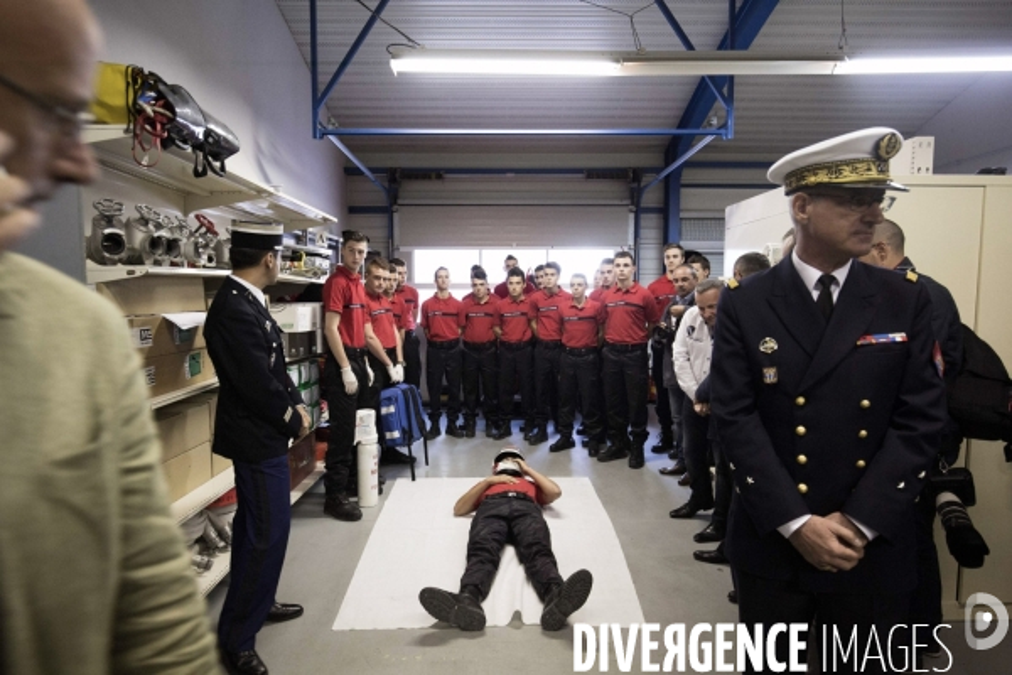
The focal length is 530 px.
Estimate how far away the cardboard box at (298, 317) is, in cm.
379.5
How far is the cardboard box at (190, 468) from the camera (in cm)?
267.6
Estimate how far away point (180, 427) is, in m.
2.651
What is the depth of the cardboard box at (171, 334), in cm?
245.6
